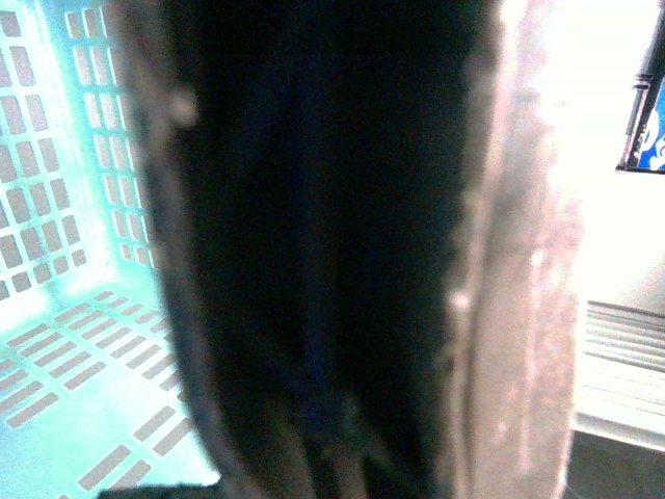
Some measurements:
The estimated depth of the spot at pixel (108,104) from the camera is 8.4 inches.
